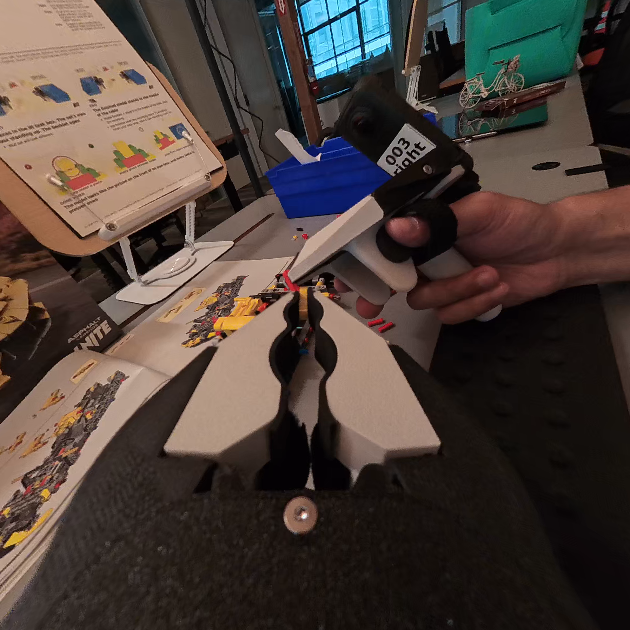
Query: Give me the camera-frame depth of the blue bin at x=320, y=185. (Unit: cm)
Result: 53.7 centimeters.
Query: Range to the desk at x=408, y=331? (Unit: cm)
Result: 27.0 centimeters.
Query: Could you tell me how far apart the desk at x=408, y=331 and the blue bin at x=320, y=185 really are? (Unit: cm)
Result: 38.0 centimeters.
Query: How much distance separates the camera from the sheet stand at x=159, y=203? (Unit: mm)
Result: 439 millimeters.
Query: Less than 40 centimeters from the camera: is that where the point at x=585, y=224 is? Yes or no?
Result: Yes.
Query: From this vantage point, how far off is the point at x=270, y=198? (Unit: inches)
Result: 32.8 inches.
